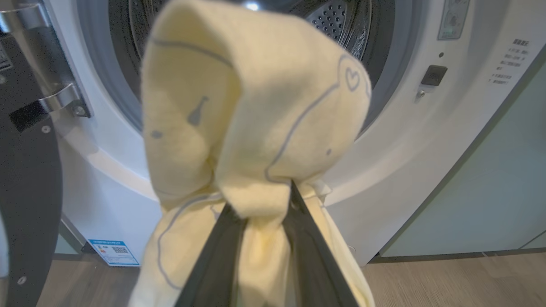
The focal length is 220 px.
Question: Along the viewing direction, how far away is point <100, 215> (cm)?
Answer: From the lens, point <100, 215> is about 34.9 centimeters away.

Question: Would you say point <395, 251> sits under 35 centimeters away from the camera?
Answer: No.

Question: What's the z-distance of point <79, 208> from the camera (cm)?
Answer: In camera coordinates, point <79, 208> has a depth of 33.4 centimeters.

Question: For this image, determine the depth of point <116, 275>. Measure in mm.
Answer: Measured from the camera, point <116, 275> is 496 millimeters away.

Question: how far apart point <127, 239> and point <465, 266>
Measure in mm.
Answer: As the crow flies, point <127, 239> to point <465, 266> is 864 millimeters.

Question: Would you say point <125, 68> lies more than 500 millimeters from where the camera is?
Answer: No.

